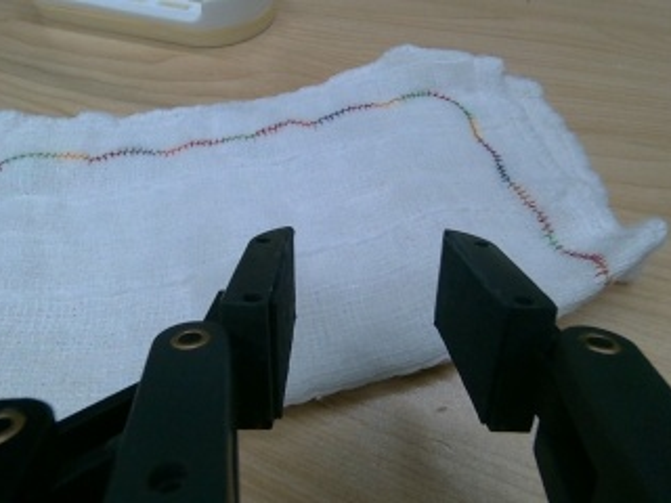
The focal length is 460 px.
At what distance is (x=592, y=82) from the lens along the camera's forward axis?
0.22 metres

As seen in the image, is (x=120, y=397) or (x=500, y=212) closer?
(x=120, y=397)

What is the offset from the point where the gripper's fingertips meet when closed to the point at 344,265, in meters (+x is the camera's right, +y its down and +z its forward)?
(-0.004, -0.004, 0.046)

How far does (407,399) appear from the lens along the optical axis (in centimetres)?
13.7

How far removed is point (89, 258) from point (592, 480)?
0.17m

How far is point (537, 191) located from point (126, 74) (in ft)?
0.70

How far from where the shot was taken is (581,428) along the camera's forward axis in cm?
5.9

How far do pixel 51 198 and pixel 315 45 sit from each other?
0.16 metres

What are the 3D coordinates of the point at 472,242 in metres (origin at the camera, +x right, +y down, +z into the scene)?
(0.029, -0.002, 0.098)

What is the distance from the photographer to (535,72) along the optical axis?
0.23m

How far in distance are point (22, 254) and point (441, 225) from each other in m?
0.16

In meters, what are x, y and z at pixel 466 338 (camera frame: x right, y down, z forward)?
(0.026, 0.017, 0.089)

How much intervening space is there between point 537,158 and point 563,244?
43 millimetres

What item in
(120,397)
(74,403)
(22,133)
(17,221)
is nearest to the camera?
(120,397)

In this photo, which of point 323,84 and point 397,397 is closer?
point 397,397

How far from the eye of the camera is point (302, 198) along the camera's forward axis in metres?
0.18

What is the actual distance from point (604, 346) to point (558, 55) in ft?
0.71

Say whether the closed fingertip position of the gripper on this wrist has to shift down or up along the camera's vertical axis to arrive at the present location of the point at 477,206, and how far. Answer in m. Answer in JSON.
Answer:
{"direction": "up", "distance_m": 0.025}

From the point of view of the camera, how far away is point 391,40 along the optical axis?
0.826 ft

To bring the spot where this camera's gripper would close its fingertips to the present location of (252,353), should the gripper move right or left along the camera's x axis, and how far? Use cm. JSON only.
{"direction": "left", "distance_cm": 2.1}

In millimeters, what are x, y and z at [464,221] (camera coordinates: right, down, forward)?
(47, -11, 168)

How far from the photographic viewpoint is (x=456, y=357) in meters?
0.10

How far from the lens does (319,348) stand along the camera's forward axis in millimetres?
139

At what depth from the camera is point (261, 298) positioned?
0.253ft

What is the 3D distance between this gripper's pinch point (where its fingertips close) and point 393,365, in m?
0.04

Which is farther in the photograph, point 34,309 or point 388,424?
point 34,309

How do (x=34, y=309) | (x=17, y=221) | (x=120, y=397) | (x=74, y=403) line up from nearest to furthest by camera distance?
(x=120, y=397) < (x=74, y=403) < (x=34, y=309) < (x=17, y=221)
